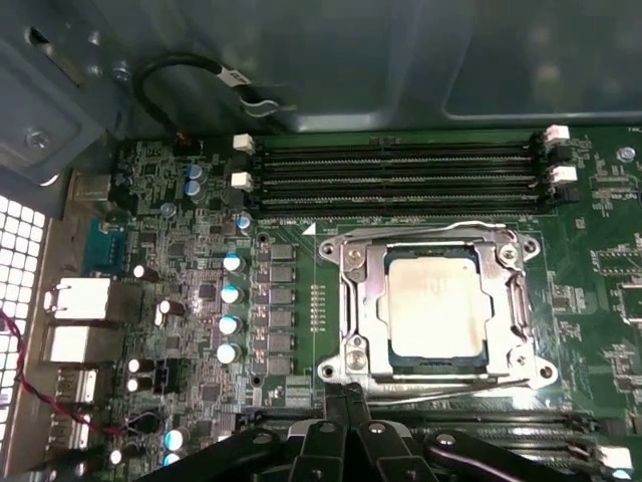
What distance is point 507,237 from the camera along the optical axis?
183 mm

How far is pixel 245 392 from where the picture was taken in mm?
177

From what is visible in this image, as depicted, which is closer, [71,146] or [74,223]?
[71,146]

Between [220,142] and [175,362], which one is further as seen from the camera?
[220,142]

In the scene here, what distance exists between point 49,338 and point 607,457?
22.1 centimetres

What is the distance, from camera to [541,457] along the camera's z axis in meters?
0.159

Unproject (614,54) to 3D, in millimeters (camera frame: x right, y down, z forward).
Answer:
(115, -75, 154)

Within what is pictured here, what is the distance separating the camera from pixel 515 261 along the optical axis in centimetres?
17.8

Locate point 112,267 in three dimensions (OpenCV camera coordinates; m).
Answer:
(-0.101, 0.011, 0.191)

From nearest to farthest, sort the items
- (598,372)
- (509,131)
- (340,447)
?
(340,447) < (598,372) < (509,131)

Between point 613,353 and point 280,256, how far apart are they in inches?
6.01

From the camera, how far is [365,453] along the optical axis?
10.0cm

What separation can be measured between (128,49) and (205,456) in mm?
146

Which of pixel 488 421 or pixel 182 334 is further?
pixel 182 334

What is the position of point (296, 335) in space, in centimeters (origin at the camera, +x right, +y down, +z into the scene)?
(-1.1, 4.1, 18.2)

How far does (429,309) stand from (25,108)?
168mm

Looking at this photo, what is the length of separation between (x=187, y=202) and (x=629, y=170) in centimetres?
22.0

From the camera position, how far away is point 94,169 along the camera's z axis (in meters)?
0.191

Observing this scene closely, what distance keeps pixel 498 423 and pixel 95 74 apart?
21.4cm

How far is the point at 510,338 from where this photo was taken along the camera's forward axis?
169mm

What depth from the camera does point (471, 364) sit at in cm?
17.0

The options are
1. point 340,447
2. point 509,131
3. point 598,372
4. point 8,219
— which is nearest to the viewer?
point 340,447

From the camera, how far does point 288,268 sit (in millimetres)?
183
